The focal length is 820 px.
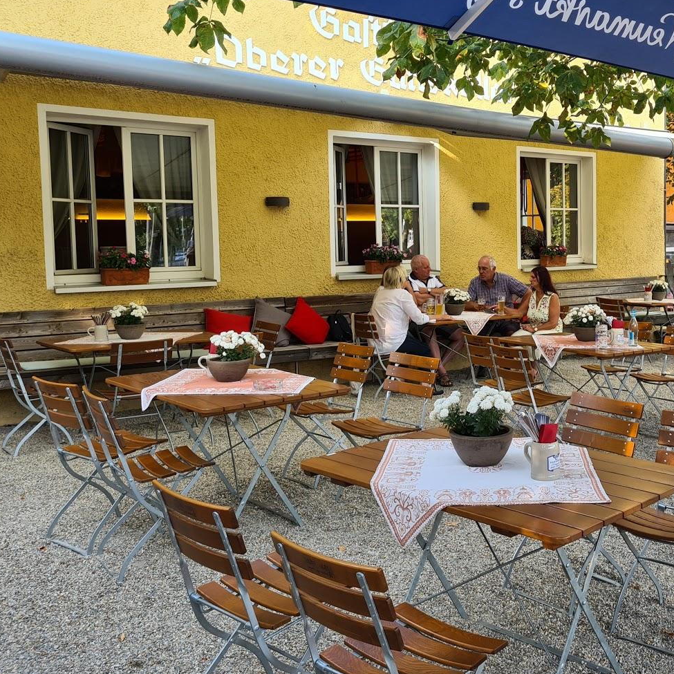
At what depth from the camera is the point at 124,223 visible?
27.7 ft

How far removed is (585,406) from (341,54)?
6.63m

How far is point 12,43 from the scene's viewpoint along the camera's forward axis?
618 cm

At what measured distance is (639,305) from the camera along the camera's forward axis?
37.2ft

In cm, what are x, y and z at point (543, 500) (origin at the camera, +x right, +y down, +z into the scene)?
(72, 57, 286)

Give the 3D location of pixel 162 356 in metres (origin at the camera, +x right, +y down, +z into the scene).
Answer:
(-1.66, 0.18, 7.80)

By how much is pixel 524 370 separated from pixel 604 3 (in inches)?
141

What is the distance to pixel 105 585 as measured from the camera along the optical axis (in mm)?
3980

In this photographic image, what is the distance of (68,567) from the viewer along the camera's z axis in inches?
167

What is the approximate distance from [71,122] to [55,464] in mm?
3548

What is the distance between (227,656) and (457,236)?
8.14 meters

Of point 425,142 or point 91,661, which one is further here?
point 425,142

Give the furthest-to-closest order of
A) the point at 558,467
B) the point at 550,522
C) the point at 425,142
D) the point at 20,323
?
the point at 425,142 → the point at 20,323 → the point at 558,467 → the point at 550,522

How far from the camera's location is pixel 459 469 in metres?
3.21

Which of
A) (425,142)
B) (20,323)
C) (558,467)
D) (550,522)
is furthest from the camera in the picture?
(425,142)

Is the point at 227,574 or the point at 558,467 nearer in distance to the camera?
the point at 227,574

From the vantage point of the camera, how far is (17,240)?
7612mm

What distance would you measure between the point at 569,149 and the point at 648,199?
2.15 metres

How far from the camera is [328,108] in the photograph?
8212 millimetres

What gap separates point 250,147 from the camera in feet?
29.3

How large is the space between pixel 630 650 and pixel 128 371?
576cm

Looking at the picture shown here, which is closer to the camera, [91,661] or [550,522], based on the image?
[550,522]

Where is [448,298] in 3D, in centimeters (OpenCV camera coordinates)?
(119, -42, 883)
